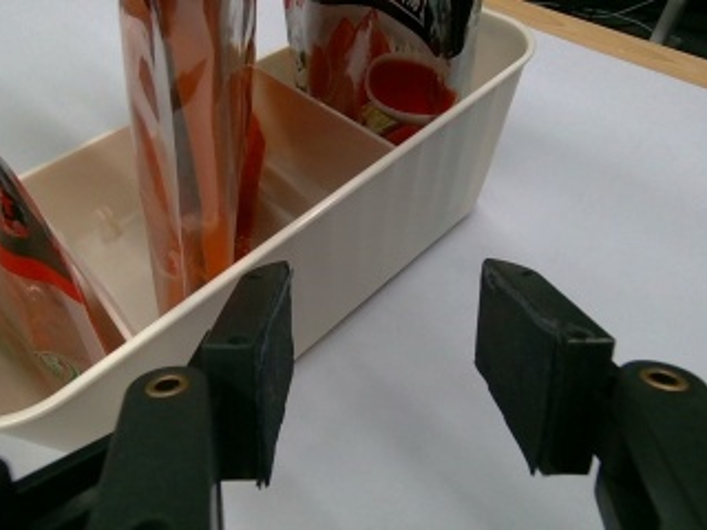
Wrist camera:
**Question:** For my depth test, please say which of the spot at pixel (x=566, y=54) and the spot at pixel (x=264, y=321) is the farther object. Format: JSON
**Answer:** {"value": "spot at pixel (x=566, y=54)"}

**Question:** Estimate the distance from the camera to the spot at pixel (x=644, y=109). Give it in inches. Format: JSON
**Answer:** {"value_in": 12}

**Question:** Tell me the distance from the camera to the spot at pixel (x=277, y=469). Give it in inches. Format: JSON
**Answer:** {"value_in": 7}

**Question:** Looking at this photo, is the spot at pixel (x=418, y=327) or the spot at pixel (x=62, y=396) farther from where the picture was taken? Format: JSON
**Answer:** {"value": "spot at pixel (x=418, y=327)"}

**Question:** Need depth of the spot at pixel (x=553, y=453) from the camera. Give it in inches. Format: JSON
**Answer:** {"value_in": 3}

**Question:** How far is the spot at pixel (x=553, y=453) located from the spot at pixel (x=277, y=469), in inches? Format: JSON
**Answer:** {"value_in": 5}

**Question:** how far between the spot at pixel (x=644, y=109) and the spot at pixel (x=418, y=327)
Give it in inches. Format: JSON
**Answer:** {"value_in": 9}

